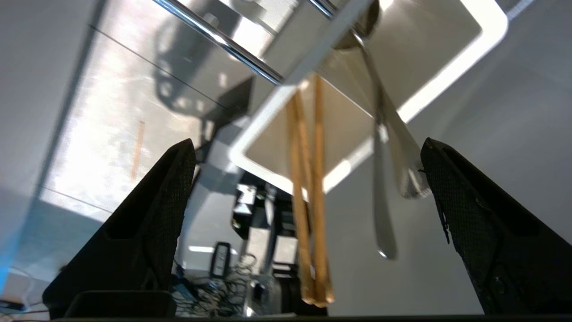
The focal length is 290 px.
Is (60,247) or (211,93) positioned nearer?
(211,93)

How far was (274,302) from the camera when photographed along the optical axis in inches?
18.51

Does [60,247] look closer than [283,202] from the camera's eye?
No

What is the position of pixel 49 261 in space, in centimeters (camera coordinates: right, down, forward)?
(-102.7, 41.8, 126.1)

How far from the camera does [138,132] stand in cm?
87.4

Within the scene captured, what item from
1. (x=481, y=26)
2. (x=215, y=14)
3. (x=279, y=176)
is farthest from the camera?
(x=215, y=14)

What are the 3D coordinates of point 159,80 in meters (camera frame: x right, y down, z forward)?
(-0.335, -0.229, 0.774)

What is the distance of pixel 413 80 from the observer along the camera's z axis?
0.181 meters

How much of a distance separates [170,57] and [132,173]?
0.441 meters

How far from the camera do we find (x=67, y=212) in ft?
3.520

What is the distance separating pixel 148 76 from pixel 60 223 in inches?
29.93

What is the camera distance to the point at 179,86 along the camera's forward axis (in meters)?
0.788

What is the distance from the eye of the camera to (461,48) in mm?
161

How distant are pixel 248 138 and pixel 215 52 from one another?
634 millimetres

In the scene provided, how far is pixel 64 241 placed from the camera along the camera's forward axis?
1182 mm

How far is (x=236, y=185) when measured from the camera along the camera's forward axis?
67.5cm

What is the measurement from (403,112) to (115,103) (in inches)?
33.32

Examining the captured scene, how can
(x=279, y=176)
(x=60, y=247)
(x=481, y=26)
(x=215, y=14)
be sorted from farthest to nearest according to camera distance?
(x=60, y=247) → (x=215, y=14) → (x=279, y=176) → (x=481, y=26)

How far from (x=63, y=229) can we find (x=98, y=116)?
597 millimetres

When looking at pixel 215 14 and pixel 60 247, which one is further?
pixel 60 247

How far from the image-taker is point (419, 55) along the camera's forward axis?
187 mm

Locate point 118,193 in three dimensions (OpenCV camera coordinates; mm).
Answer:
(-588, 98, 1024)

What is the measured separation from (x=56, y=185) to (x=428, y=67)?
119.8cm
